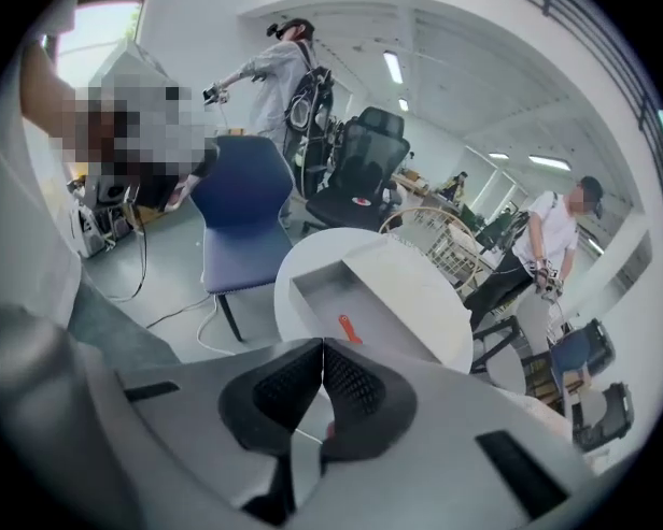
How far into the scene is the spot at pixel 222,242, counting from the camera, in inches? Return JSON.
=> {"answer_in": 24.3}
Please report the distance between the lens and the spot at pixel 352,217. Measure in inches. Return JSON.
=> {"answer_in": 41.5}
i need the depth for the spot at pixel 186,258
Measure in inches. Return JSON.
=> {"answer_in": 37.4}
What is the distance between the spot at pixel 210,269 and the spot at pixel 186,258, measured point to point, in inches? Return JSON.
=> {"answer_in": 29.5}
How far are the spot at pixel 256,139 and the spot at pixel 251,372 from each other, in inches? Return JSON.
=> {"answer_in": 32.5}
